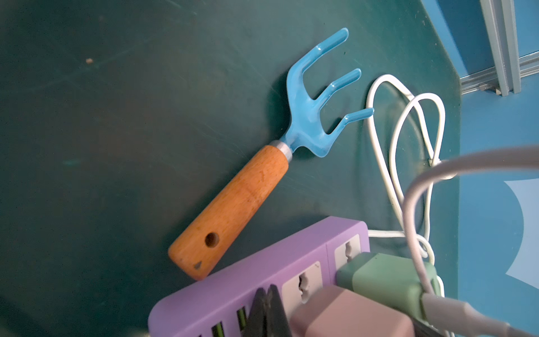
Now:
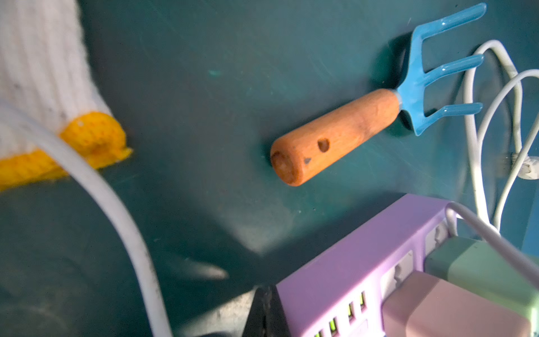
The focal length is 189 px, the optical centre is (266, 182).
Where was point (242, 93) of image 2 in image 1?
[110, 173]
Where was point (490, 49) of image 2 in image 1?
[387, 81]
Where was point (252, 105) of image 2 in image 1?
[125, 182]
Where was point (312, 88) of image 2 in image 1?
[201, 150]
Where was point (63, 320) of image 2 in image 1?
out of view
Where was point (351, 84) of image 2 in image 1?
[246, 137]
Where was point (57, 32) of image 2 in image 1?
out of view
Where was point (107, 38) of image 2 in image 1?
out of view
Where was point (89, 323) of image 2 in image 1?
out of view
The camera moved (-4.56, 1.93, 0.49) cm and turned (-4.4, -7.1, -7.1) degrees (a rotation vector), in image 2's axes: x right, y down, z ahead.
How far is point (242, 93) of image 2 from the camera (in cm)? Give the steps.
Same point in image 1: (110, 173)
Lens distortion: small
Corrected for the turn = (110, 173) rotated by (4.4, 7.1, 7.1) degrees = (147, 143)
Shift in x = 147 - 242 = -95 px
Pixels from centre = 147 - 266 = -119 px
Depth = (focal length · move right - pixels from centre · move ahead) / shift = (189 · (-4.56) - (-119) · 0.49) / (-95) = (-861.84 - (-58.31)) / (-95) = -803.53 / (-95) = 8.5 cm
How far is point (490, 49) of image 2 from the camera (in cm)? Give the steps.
Same point in image 1: (387, 81)
Lens distortion: small, but non-square pixels can throw off triangulation
Depth ≈ 19.7 cm
